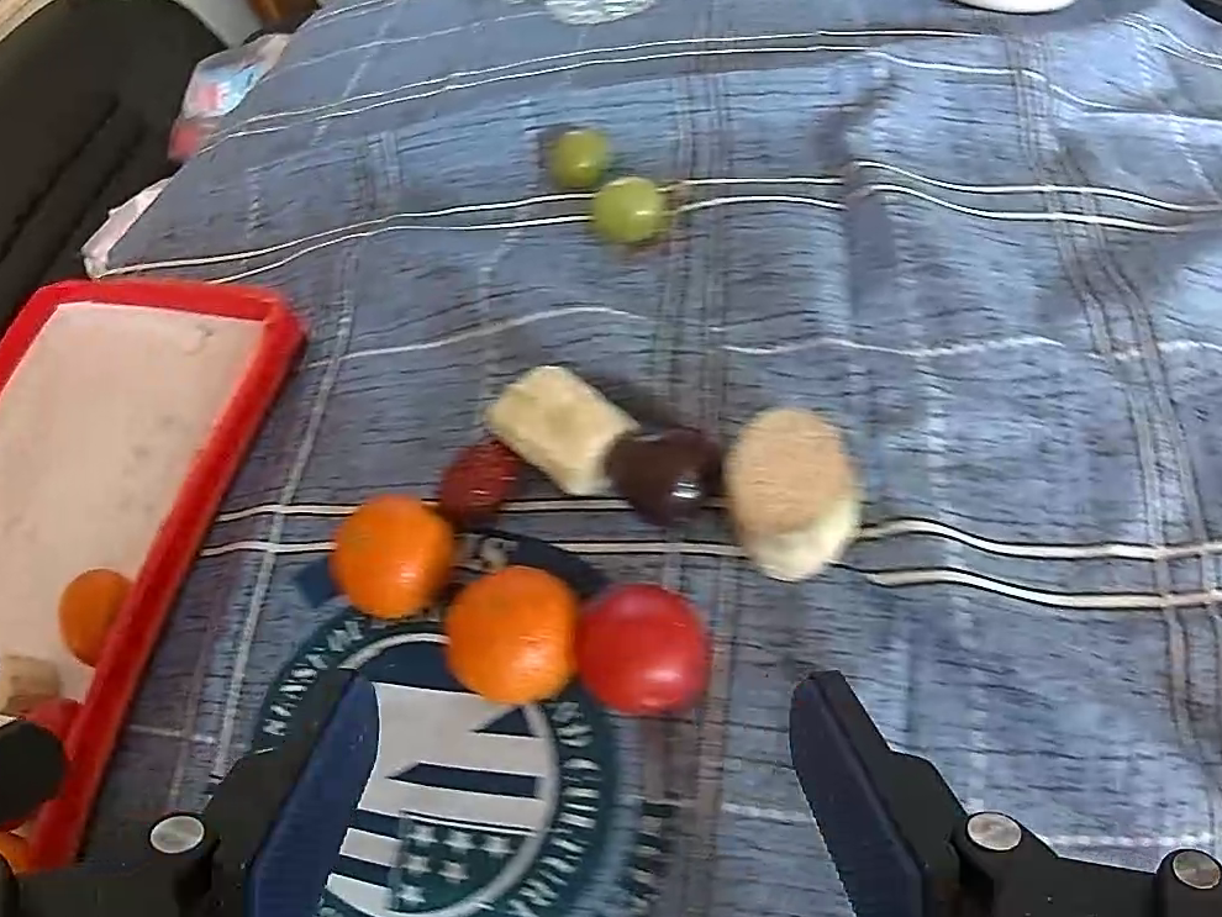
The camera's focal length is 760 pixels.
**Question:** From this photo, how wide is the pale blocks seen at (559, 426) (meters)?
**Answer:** 0.04 m

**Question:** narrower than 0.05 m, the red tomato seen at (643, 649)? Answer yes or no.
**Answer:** yes

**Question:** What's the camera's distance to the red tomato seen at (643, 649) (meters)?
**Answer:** 0.17 m

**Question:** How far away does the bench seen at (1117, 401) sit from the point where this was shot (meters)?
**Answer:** 0.19 m

